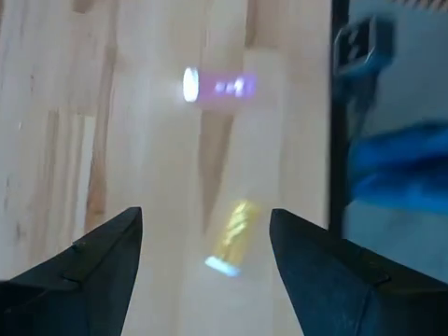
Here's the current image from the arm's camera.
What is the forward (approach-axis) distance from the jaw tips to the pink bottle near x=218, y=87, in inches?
Still 8 inches.
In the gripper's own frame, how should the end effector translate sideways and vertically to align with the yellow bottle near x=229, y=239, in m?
It's 0.03 metres right and 0.10 metres down in the gripper's frame.
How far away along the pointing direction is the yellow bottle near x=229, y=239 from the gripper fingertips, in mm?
That'd be 146 millimetres.
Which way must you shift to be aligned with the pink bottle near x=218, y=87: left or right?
Right, I think.
